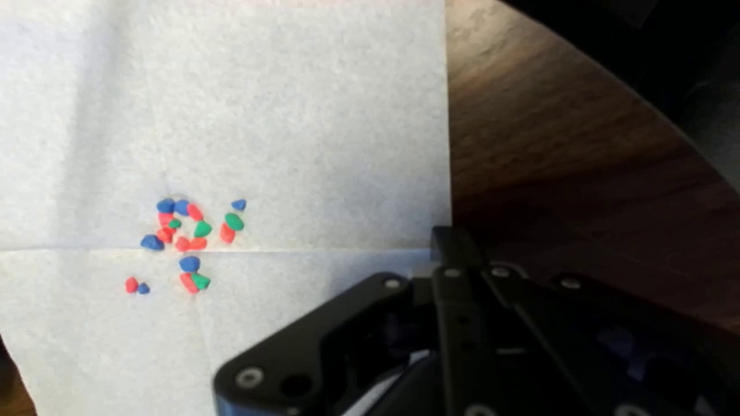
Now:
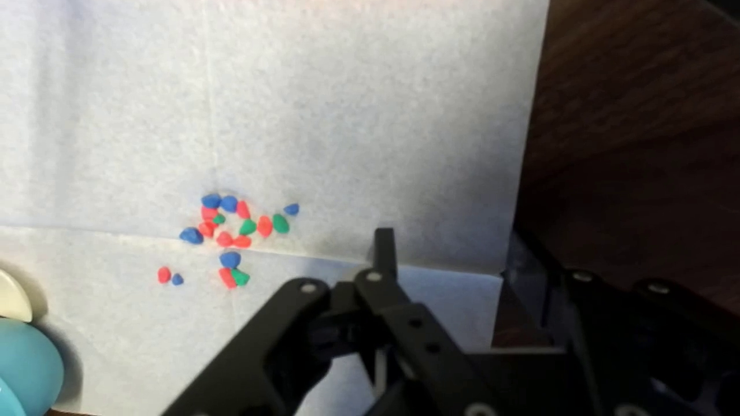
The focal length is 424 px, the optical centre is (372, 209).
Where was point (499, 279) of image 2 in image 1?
hidden
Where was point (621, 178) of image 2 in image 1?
[513, 215]
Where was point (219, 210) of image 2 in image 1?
moved
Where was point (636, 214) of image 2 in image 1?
[530, 251]
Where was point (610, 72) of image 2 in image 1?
[499, 113]
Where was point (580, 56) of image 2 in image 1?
[471, 96]
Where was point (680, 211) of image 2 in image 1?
[571, 251]
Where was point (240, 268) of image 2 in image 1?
moved
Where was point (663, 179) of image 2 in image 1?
[554, 219]
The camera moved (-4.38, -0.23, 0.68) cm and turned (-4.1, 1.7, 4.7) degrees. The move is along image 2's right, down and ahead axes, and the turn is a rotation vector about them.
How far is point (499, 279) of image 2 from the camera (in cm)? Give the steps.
In image 1: hidden, so can't triangulate
Depth by eye ≈ 18.0 cm
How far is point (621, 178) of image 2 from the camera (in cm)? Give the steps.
In image 1: (513, 215)
Lens distortion: small
With the camera's turn undone = (513, 215) rotated by (4.1, -1.7, -4.7) degrees = (498, 174)
Parallax in x = 498 - 621 = -123 px
Pixels from centre = 498 - 372 = 126 px
Depth = (focal length × move right - pixels from centre × move ahead) / parallax = (424 × (-4.38) - 126 × 0.68) / (-123) = (-1857.12 - 85.68) / (-123) = -1942.8 / (-123) = 15.8 cm
